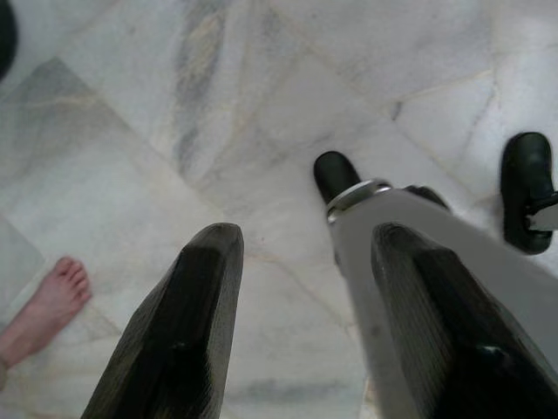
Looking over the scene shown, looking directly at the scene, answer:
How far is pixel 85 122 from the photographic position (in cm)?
66.7

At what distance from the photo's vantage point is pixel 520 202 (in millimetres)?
575

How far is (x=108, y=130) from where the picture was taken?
663mm

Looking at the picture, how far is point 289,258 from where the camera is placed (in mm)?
651

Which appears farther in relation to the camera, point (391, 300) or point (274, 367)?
point (274, 367)

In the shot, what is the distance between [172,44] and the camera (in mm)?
626

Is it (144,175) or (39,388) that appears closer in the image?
(144,175)

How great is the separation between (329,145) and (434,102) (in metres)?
0.19

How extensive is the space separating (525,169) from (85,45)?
79.2 cm

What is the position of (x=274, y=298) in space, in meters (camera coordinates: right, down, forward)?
(-0.014, 0.174, 0.668)

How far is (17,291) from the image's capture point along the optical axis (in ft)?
2.48

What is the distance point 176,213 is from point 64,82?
323mm

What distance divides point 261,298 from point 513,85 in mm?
564

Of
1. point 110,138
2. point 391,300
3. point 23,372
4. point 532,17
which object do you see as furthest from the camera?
point 23,372

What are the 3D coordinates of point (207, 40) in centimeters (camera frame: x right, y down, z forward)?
(-13.0, -28.9, 61.6)

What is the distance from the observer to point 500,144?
584 millimetres

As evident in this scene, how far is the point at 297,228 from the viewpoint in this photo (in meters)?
0.64

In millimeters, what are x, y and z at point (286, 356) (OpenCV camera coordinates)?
(10, 290, 683)

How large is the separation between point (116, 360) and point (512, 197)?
66.4 cm

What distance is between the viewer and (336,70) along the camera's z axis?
0.59 metres

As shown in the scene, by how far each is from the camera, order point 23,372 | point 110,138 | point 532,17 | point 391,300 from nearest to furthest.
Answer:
point 391,300 < point 532,17 < point 110,138 < point 23,372

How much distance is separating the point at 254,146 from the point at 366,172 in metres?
0.20

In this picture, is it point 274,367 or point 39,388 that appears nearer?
point 274,367
